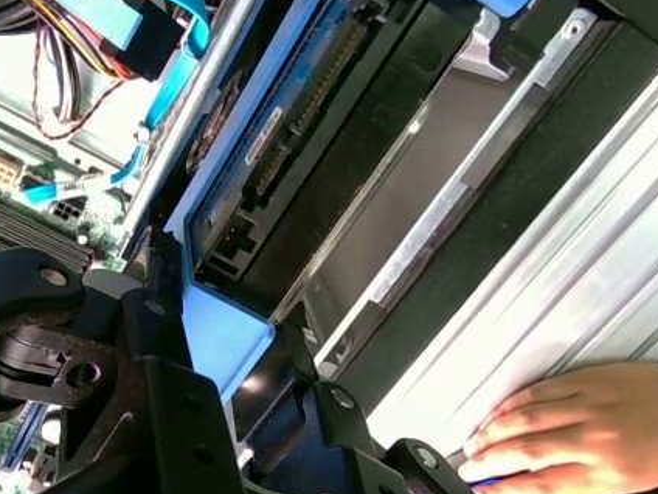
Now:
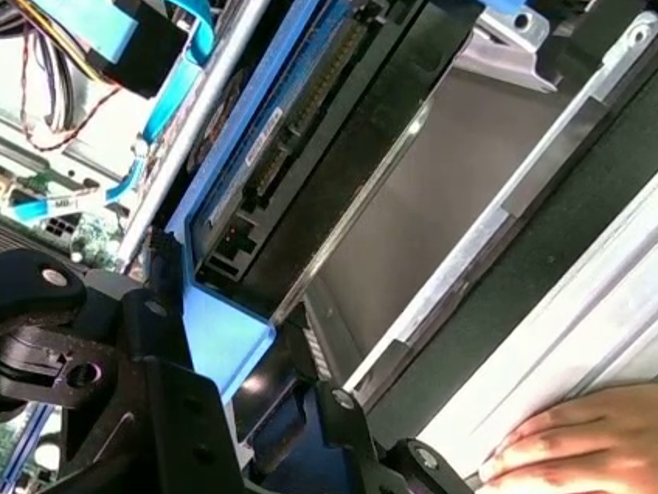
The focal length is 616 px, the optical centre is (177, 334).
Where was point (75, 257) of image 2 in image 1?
[81, 239]
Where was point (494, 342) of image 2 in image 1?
[457, 302]
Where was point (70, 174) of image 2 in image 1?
[76, 162]
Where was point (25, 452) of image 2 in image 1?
[31, 430]
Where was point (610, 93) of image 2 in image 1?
[552, 80]
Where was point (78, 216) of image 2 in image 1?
[84, 200]
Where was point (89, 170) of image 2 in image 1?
[93, 158]
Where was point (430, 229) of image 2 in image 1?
[406, 207]
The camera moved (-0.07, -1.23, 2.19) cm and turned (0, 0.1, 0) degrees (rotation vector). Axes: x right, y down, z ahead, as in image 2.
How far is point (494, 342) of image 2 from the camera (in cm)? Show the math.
Same point in image 1: (457, 302)
Lens distortion: small
With the camera's turn undone = (457, 302) rotated by (0, -0.1, 0) degrees = (456, 302)
Parallax in y = 302 - 342 = -40 px
Pixels from centre = 302 - 334 = -32 px
Depth = (focal length * move down - pixels from centre * move ahead) / parallax = (616 * (-1.23) - (-32) * 2.19) / (-40) = (-757.68 - (-70.08)) / (-40) = -687.6 / (-40) = 17.2 cm
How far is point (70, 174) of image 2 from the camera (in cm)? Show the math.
Same point in image 1: (76, 162)
Lens distortion: small
With the camera's turn undone = (76, 162) rotated by (0, -0.1, 0) degrees = (75, 162)
Parallax in y = 162 - 174 = -12 px
Pixels from centre = 162 - 334 = -172 px
Depth = (focal length * move down - pixels from centre * move ahead) / parallax = (616 * (-1.23) - (-172) * 2.19) / (-12) = (-757.68 - (-376.68)) / (-12) = -381 / (-12) = 31.8 cm
